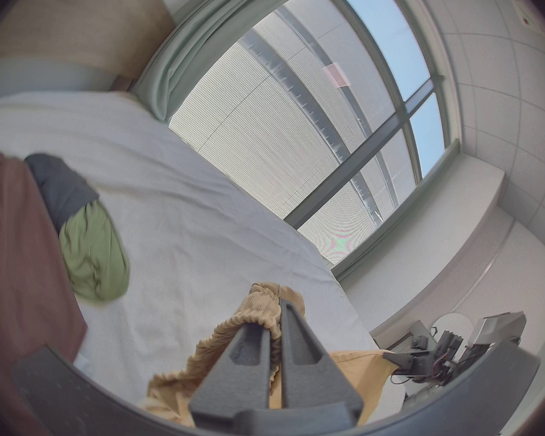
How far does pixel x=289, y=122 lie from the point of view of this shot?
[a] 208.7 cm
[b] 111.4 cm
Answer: b
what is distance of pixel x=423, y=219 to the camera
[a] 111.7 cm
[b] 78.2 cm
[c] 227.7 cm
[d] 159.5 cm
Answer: d
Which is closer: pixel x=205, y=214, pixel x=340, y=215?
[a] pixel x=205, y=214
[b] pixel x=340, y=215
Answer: a
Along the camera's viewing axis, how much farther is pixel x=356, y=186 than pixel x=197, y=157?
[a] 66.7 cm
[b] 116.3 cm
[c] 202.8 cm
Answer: a
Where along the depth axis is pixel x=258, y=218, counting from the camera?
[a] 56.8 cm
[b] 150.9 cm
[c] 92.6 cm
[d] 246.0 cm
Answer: c
